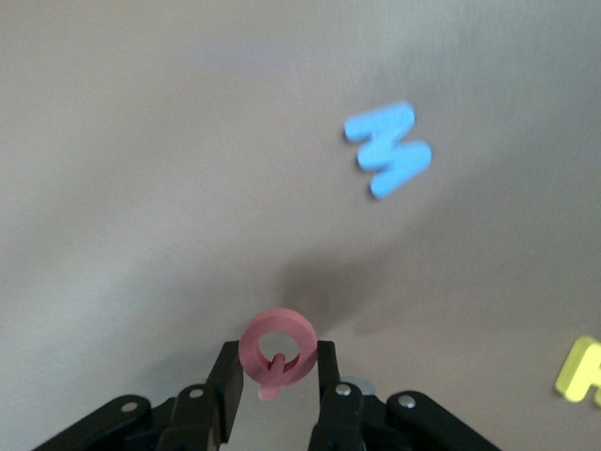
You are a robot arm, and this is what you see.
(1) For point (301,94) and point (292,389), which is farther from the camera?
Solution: point (292,389)
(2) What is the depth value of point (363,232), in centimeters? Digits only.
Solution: 18.2
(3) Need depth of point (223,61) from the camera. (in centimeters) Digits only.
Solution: 17.4
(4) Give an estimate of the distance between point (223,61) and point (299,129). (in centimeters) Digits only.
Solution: 4.9
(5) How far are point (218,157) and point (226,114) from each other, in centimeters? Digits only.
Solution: 2.1
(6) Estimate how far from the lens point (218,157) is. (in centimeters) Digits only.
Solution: 18.2
